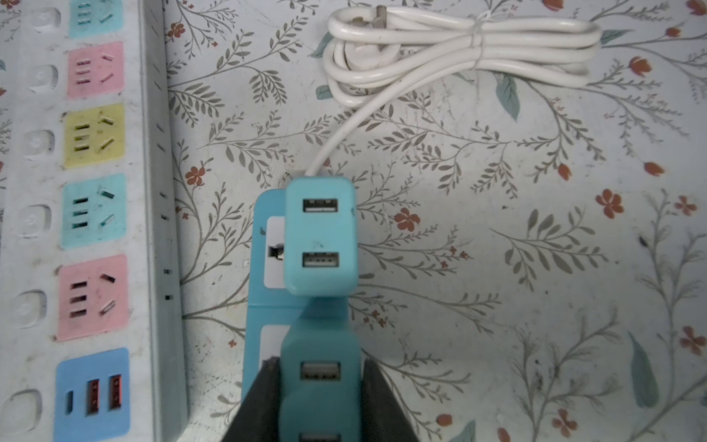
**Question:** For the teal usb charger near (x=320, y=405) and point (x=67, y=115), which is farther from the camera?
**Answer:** point (x=67, y=115)

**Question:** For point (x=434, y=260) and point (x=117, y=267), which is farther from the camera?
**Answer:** point (x=434, y=260)

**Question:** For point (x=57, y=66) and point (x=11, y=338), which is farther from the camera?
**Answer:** point (x=57, y=66)

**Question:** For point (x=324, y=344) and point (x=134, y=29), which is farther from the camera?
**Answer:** point (x=134, y=29)

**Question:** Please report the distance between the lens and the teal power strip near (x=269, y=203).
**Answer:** roughly 14.3 centimeters

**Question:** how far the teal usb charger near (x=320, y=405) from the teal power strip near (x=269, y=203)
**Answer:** roughly 9.1 centimeters

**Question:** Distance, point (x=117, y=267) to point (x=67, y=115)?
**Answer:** roughly 9.2 centimeters

